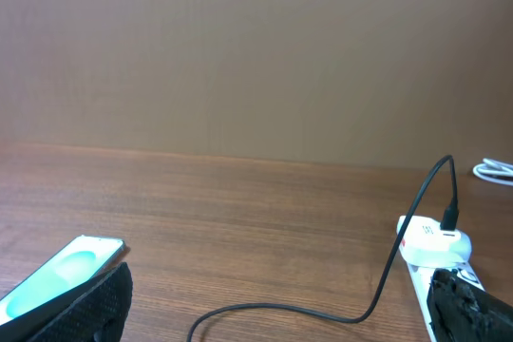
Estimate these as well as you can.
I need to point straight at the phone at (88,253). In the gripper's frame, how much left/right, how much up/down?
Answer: Go 23.0 cm left and 17.0 cm down.
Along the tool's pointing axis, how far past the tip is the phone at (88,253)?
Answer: Still 21.7 cm.
